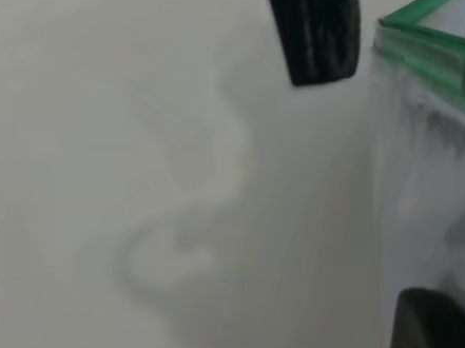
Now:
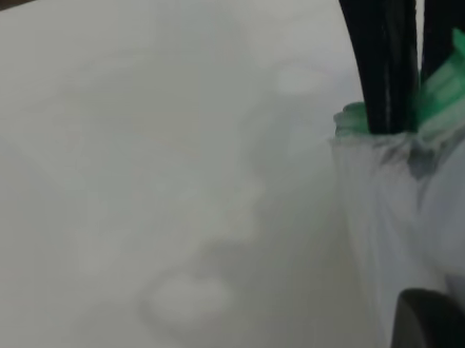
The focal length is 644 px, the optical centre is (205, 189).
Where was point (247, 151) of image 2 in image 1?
[225, 96]
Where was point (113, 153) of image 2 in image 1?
[77, 105]
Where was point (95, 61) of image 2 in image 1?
[54, 1]
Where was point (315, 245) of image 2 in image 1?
[303, 199]
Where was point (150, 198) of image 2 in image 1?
[120, 155]
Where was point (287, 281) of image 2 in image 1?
[273, 241]
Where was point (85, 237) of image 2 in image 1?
[51, 202]
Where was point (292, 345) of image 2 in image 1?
[280, 313]
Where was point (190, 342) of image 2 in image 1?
[169, 314]
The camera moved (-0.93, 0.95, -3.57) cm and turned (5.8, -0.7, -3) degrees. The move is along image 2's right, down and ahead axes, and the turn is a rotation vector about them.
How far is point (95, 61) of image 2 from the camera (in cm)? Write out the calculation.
In image 1: (54, 1)
Lens distortion: small
With the camera's turn undone = (54, 1) rotated by (-5.8, 0.7, 3) degrees = (74, 63)
Shift in x = 74 − 95 = -21 px
Pixels from centre = 74 − 205 = -131 px
Depth = (focal length × move right − pixels from centre × move ahead) / shift = (644 × (-0.93) − (-131) × (-3.57)) / (-21) = (-598.92 − 467.67) / (-21) = -1066.59 / (-21) = 50.8 cm
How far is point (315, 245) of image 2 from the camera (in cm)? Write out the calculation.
In image 1: (303, 199)
Lens distortion: small
With the camera's turn undone = (303, 199) rotated by (-5.8, 0.7, 3) degrees = (309, 270)
Shift in y = 270 − 245 = 25 px
Pixels from centre = 270 − 189 = 81 px
Depth = (focal length × move down − pixels from centre × move ahead) / shift = (644 × 0.95 − 81 × (-3.57)) / 25 = (611.8 − (-289.17)) / 25 = 900.97 / 25 = 36.0 cm
